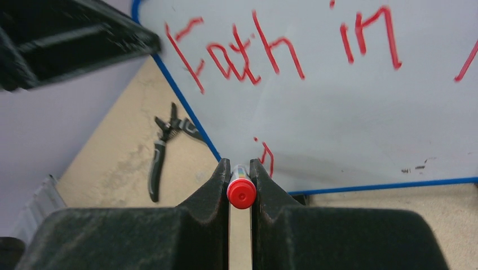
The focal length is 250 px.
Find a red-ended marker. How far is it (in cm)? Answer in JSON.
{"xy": [241, 188], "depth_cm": 9.2}
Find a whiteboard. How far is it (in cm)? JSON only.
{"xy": [324, 86], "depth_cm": 16.8}
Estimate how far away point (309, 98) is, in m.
0.18
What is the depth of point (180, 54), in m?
0.18
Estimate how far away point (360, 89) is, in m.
0.16
